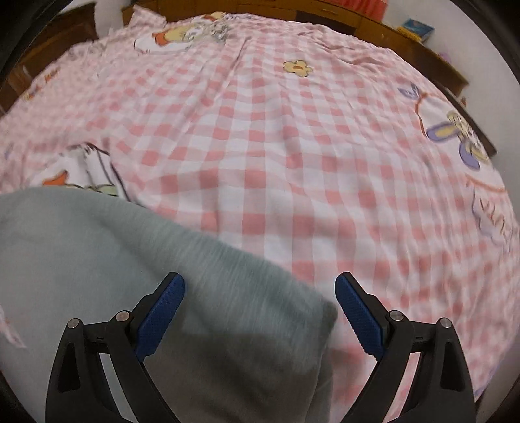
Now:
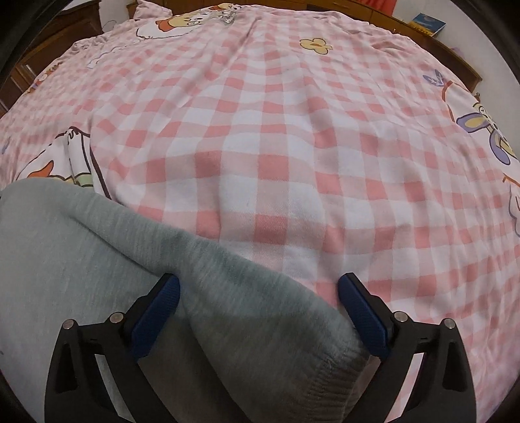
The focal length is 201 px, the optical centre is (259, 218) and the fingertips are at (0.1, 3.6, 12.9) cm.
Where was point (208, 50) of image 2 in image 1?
[204, 76]
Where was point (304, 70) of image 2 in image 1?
[283, 100]
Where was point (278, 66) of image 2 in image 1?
[262, 94]
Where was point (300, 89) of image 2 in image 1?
[278, 118]
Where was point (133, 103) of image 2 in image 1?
[142, 126]
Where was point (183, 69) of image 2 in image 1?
[183, 96]
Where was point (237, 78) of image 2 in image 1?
[228, 106]
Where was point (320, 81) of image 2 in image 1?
[296, 108]
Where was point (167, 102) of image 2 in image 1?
[173, 128]
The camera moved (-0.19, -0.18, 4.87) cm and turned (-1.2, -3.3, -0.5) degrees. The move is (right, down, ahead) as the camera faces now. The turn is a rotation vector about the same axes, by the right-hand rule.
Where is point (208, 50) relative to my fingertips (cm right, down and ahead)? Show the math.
Same point in image 1: (204, 76)
Lens distortion: too large to triangulate
Depth by eye: about 17.4 cm
Right of the camera: about -6.3 cm
Down from the camera: about -20.6 cm
Offset = (right, down, depth) - fingertips = (-6.3, -20.6, 17.4) - (0.1, 3.6, 12.9) = (-6.4, -24.2, 4.5) cm
Between the fingers? no
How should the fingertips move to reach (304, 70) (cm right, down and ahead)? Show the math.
Same point in image 1: (283, 100)
Lens distortion: too large to triangulate
Depth by eye: about 15.9 cm
Right of the camera: about 4.5 cm
Down from the camera: about -15.0 cm
Offset = (right, down, depth) - fingertips = (4.5, -15.0, 15.9) - (0.1, 3.6, 12.9) = (4.4, -18.6, 3.0) cm
Between the fingers? no
